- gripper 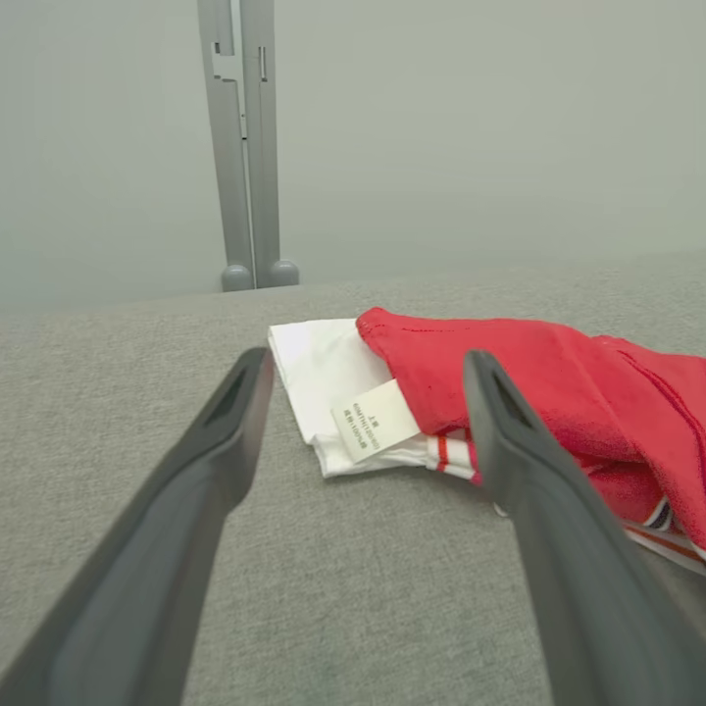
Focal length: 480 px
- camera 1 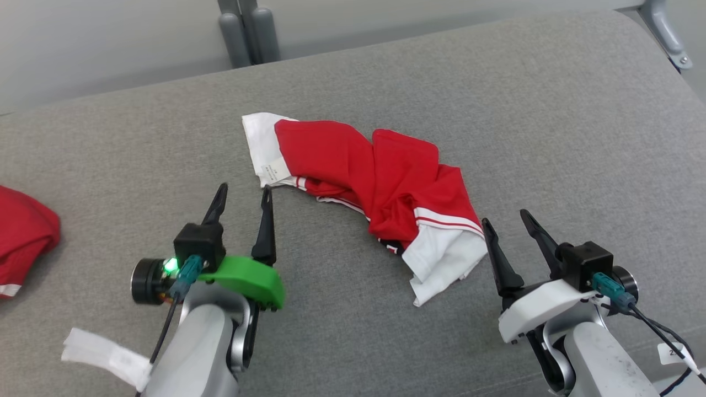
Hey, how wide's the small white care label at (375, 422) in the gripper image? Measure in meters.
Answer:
The real-world width of the small white care label at (375, 422) in the gripper image is close to 0.031 m.
